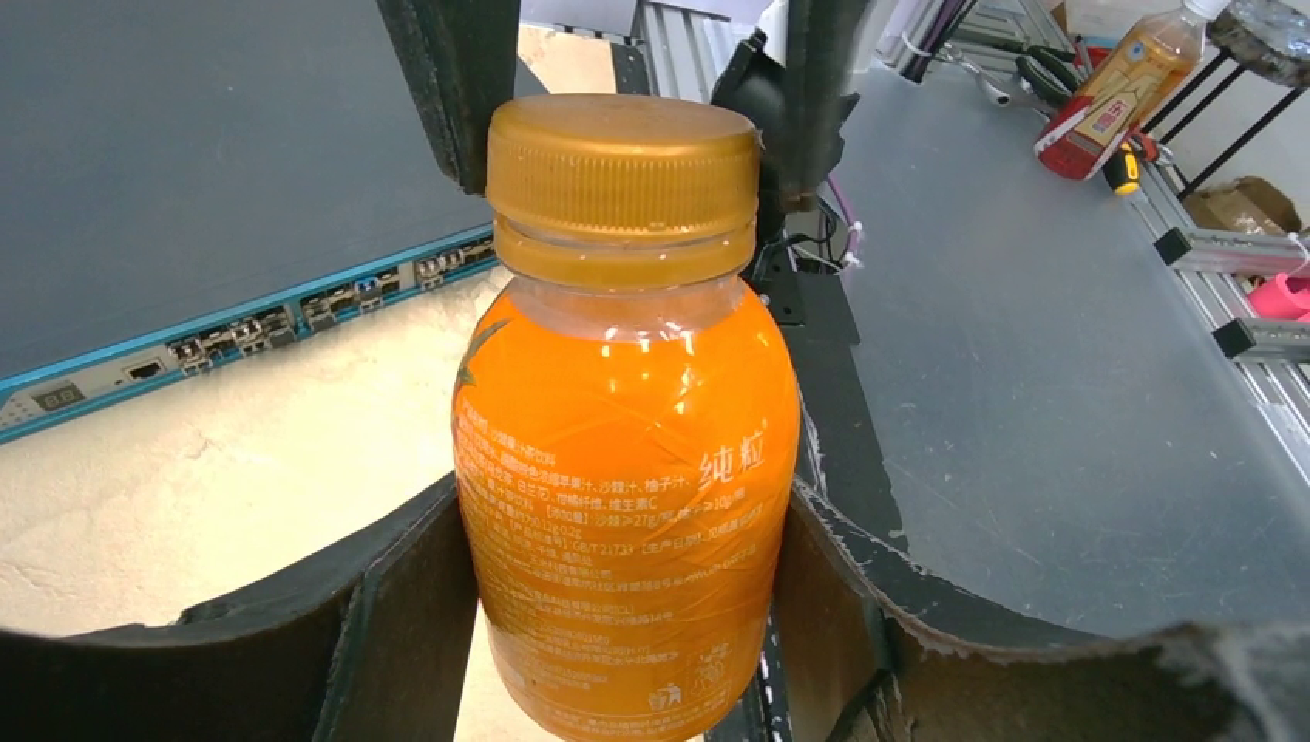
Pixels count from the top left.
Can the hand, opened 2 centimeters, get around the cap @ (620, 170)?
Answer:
no
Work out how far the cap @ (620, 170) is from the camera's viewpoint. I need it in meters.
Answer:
Roughly 0.083 meters.
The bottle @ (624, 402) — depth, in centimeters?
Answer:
Looks like 9.5 centimeters.
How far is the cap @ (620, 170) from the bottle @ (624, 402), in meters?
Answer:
Best guess: 0.032 meters.
